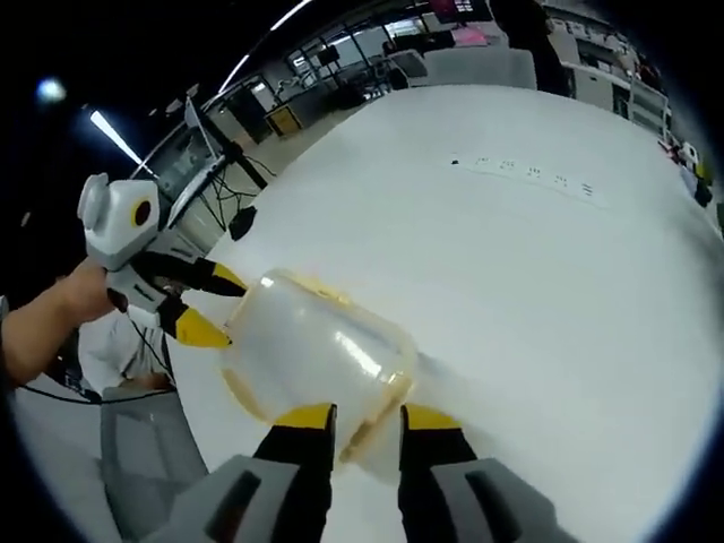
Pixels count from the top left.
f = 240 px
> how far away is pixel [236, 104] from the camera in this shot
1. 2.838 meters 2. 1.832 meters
1. 2.838 meters
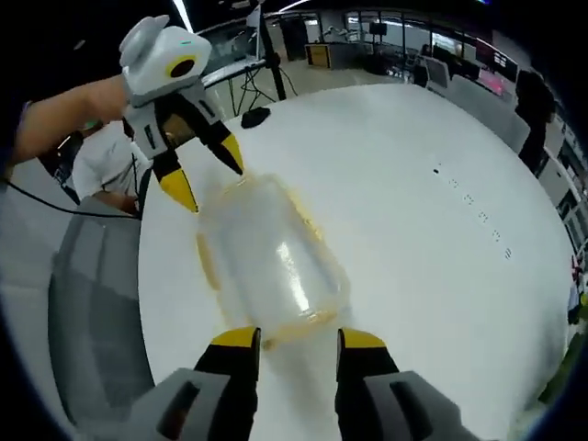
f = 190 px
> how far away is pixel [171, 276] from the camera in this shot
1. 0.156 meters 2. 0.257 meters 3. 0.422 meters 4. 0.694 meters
2. 0.257 meters
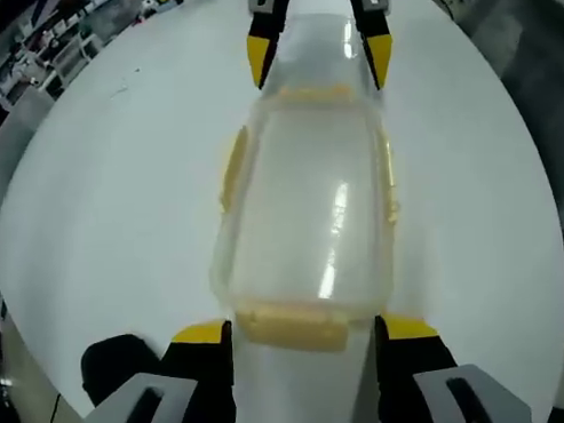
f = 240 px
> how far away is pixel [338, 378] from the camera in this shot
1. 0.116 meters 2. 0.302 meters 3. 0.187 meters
1. 0.116 meters
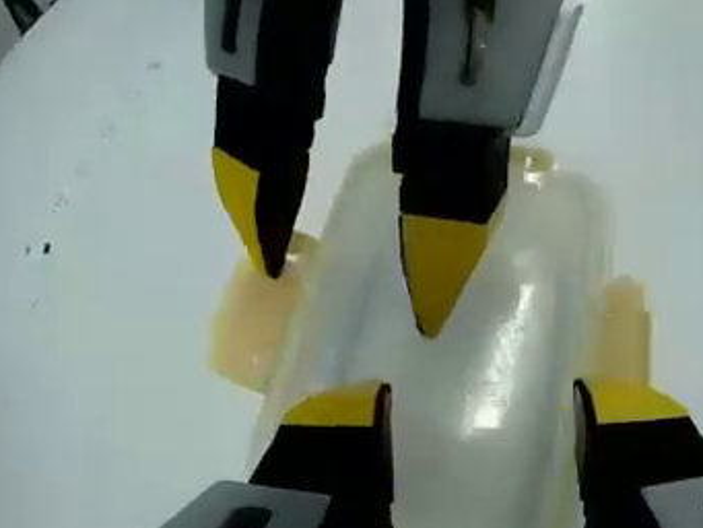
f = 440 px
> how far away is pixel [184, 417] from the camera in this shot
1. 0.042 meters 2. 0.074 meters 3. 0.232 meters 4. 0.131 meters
3. 0.232 meters
